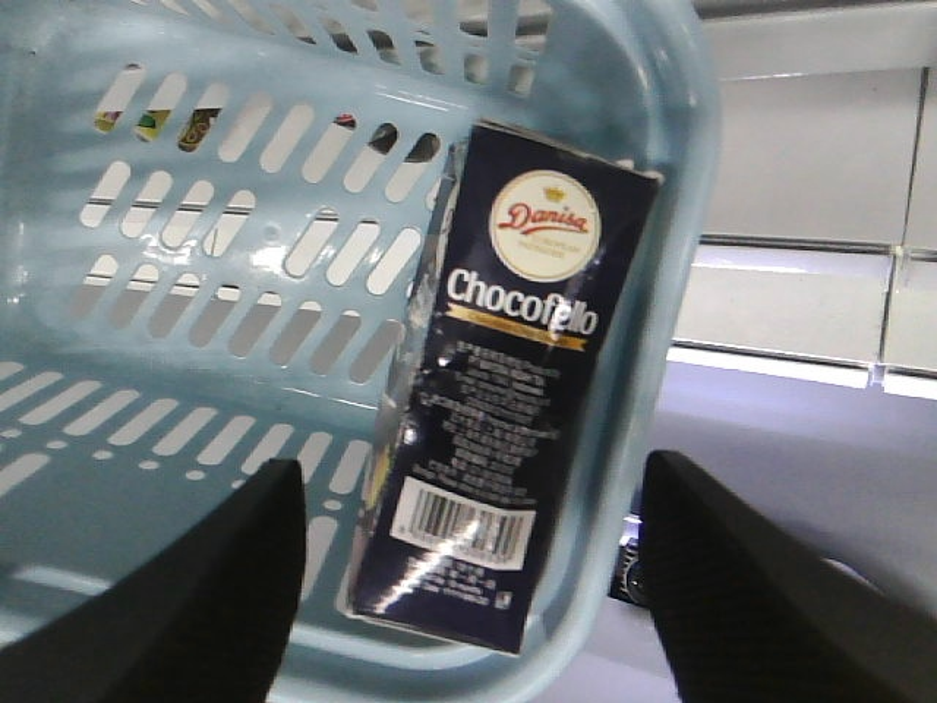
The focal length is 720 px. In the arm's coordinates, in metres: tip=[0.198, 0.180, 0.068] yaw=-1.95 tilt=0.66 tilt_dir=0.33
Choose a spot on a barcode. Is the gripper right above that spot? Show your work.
Barcode: at (460, 525)
Spot straight below the gripper: (540, 492)
Offset right in the picture ≈ -0.017 m
Offset up in the picture ≈ -0.007 m
Picture right, in the arm's axes = (cos(yaw), sin(yaw)) = (cos(-1.95), sin(-1.95)) = (-0.370, -0.929)
Picture up, in the arm's axes = (-sin(yaw), cos(yaw)) = (0.929, -0.370)
Move = offset right × picture right + offset up × picture up = -0.017 × (-0.370, -0.929) + (-0.007) × (0.929, -0.370) = (0.000, 0.018) m
Goal = tip + move = (0.198, 0.180) + (0.000, 0.018) = (0.198, 0.198) m
Length of the move = √(0.000² + 0.018²) = 0.018 m
Lined up (within 0.02 m)? 0.018 < 0.02, so yes
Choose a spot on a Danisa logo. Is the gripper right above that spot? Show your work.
Danisa logo: at (545, 220)
Spot straight below the gripper: (540, 492)
Offset right in the picture ≈ 0.007 m
Offset up in the picture ≈ 0.053 m
Picture right, in the arm's axes = (cos(yaw), sin(yaw)) = (cos(-1.95), sin(-1.95)) = (-0.370, -0.929)
Picture up, in the arm's axes = (-sin(yaw), cos(yaw)) = (0.929, -0.370)
Move = offset right × picture right + offset up × picture up = 0.007 × (-0.370, -0.929) + 0.053 × (0.929, -0.370) = (0.047, -0.026) m
Goal = tip + move = (0.198, 0.180) + (0.047, -0.026) = (0.245, 0.154) m
Length of the move = √(0.047² + (-0.026)²) = 0.054 m
Lined up (within 0.02 m)? 0.054 ≥ 0.02, so no
